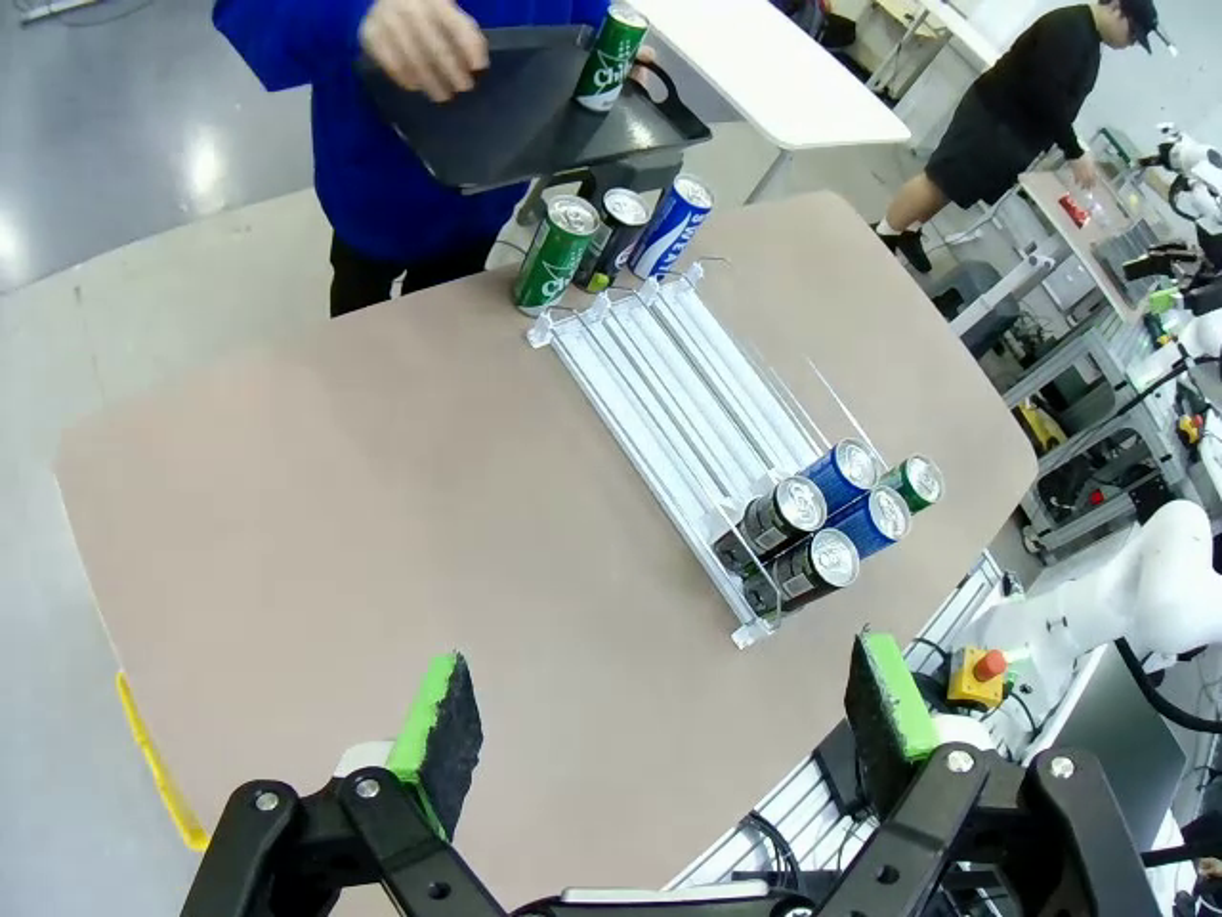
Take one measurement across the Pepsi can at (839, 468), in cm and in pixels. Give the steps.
Physical size ≈ 4.8 cm
Edge pixels: (829, 453), (859, 497)
Size in pixels = √((859 − 829)² + (497 − 453)²) = 53 px
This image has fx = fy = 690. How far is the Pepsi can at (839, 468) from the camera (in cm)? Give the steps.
Distance from the camera = focal length × physical size / size in pixels = 690 × 4.8 / 53 = 62.5 cm
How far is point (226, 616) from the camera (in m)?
0.47
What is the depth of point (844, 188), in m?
2.81
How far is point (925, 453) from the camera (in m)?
0.87
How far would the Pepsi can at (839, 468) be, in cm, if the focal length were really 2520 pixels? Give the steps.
Distance from the camera = focal length × physical size / size in pixels = 2520 × 4.8 / 53 = 228.2 cm
